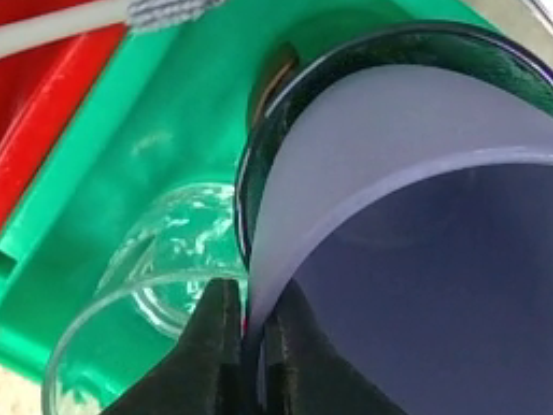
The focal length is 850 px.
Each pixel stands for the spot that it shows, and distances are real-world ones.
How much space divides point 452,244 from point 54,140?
4.05 inches

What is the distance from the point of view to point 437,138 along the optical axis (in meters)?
0.12

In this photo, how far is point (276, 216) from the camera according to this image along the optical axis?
0.14 metres

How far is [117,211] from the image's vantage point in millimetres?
295

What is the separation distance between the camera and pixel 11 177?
0.708ft

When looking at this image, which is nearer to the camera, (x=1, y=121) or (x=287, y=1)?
(x=1, y=121)

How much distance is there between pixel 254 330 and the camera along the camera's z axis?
0.389 feet

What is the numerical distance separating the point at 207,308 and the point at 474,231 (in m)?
0.10

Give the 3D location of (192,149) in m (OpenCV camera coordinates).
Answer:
(-0.029, -0.020, 0.294)

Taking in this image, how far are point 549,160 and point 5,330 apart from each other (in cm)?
19.9

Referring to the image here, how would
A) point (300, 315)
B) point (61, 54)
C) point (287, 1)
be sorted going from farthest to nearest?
point (287, 1), point (61, 54), point (300, 315)

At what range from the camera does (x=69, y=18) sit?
0.20 meters

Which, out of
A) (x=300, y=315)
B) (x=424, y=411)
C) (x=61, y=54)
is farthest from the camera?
(x=61, y=54)

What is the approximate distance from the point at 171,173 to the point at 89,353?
0.07 metres

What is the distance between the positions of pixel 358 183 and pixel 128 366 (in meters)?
0.18

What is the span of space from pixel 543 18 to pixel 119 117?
18.4 centimetres

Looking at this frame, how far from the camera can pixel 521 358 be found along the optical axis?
174 millimetres

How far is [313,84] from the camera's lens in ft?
0.64

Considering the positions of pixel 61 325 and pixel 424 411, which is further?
pixel 61 325

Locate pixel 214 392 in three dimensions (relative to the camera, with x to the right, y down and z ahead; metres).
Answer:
(-0.007, 0.020, 0.093)

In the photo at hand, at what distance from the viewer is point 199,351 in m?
0.11

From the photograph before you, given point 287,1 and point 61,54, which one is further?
point 287,1

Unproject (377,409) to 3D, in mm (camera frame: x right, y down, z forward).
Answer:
(11, 21, 89)
